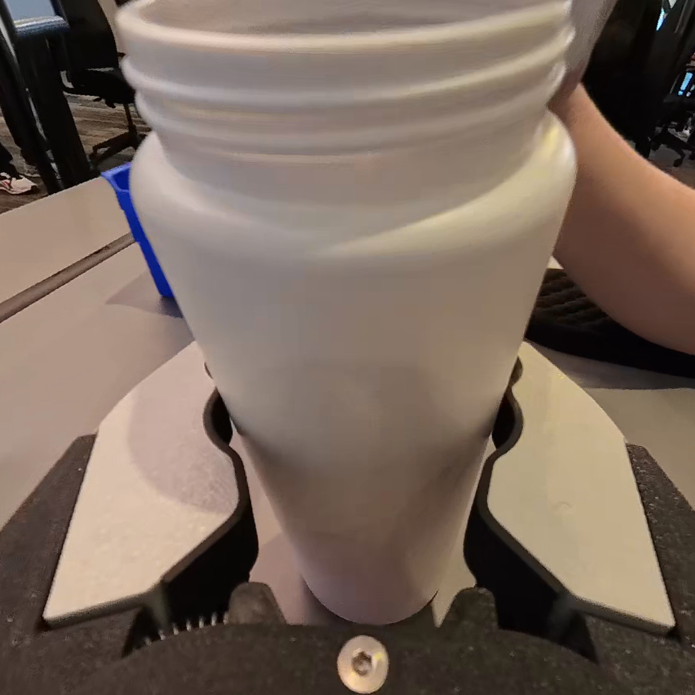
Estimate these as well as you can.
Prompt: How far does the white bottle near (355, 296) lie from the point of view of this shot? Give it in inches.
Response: About 2.3 inches from the camera.

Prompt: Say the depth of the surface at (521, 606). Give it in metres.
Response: Maybe 0.065 metres.

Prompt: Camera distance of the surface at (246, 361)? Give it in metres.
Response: It's about 0.074 metres away.

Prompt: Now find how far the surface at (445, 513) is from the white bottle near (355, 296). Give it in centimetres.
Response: It comes to 7.8 centimetres.

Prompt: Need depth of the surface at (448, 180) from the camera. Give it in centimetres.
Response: 5.4 centimetres, roughly.

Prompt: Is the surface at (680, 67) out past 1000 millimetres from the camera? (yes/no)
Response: Yes

